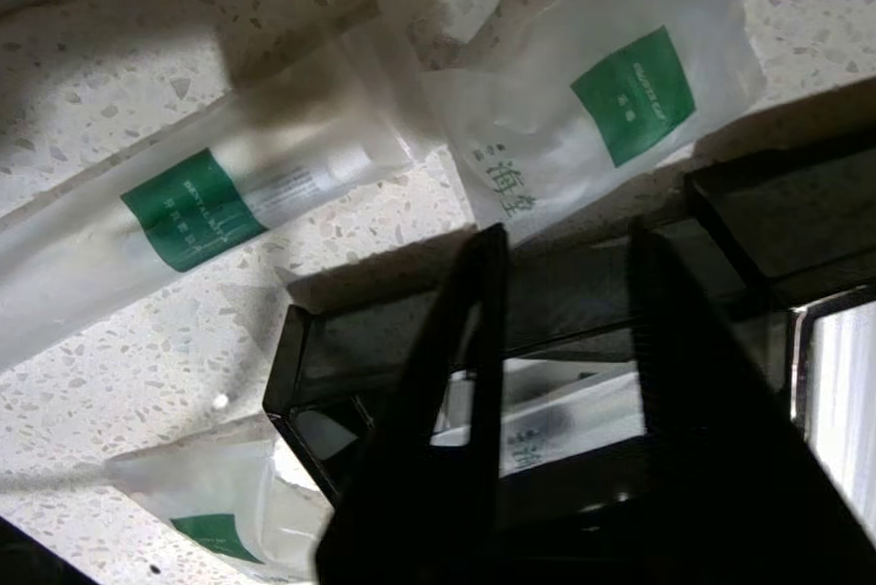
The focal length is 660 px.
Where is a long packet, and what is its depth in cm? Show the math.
Pixel: (192, 207)
Opposite edges: (106, 171), (165, 284)
Size in the image = sqrt((165 - 106)^2 + (284 - 171)^2) = 127 px
Real size ≈ 3.3 cm
Distance = focal length * real size / size in the image = 660 * 3.3 / 127 = 17.1 cm
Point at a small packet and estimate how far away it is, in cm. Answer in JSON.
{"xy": [615, 101], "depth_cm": 16.9}
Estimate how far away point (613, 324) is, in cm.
17.8
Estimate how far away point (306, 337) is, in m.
0.20
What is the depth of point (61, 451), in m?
0.23
